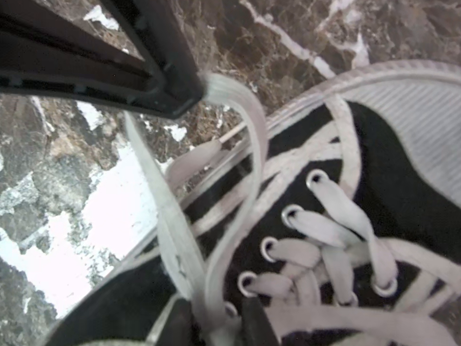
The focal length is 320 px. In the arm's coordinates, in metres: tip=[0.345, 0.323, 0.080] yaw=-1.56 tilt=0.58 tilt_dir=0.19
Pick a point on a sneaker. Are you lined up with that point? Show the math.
Sneaker: at (372, 196)
Spot straight below the gripper: (212, 318)
Offset right in the picture ≈ 0.056 m
Offset up in the picture ≈ 0.030 m
Picture right, in the arm's axes = (cos(yaw), sin(yaw)) = (cos(-1.56), sin(-1.56)) = (0.011, -1.000)
Picture up, in the arm's axes = (-sin(yaw), cos(yaw)) = (1.000, 0.011)
Move = offset right × picture right + offset up × picture up = 0.056 × (0.011, -1.000) + 0.030 × (1.000, 0.011) = (0.031, -0.056) m
Goal = tip + move = (0.345, 0.323) + (0.031, -0.056) = (0.376, 0.267) m
Length of the move = √(0.031² + (-0.056)²) = 0.064 m
Lined up (within 0.02 m)? 0.064 ≥ 0.02, so no
